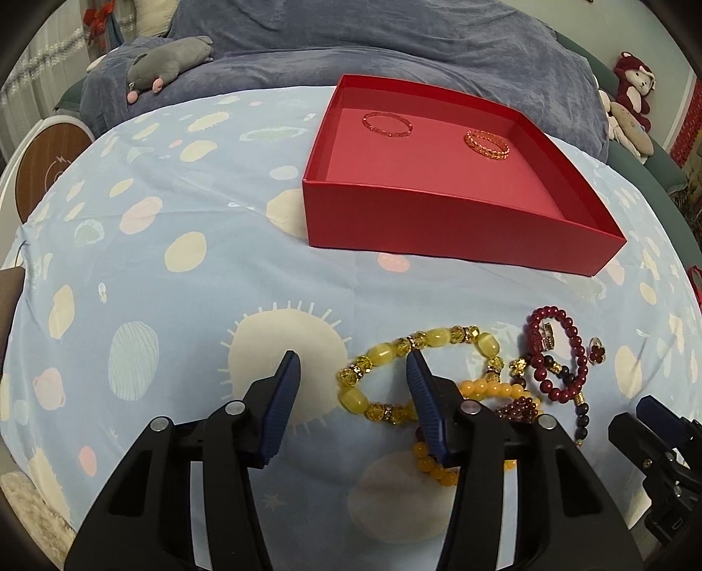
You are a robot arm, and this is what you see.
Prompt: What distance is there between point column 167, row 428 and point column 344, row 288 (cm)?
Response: I get 11.0 centimetres.

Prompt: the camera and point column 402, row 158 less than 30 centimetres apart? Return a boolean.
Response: true

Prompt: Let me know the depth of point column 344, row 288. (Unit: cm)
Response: 14.7 centimetres or so.

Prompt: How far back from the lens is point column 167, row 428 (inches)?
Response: About 2.4 inches.

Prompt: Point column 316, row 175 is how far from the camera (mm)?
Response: I'd say 150 millimetres.

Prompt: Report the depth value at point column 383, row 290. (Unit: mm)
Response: The depth is 148 millimetres.

